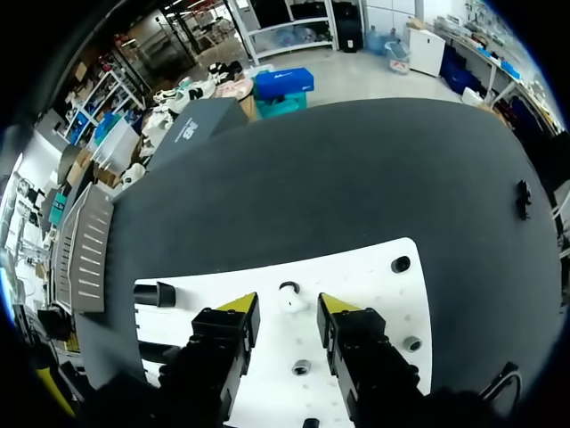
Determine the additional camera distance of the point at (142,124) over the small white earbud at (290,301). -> approximately 1485 mm
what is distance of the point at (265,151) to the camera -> approximately 195 mm
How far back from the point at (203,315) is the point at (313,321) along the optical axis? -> approximately 38 mm
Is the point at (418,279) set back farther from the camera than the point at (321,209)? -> nope
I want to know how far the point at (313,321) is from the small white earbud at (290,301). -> approximately 25 mm
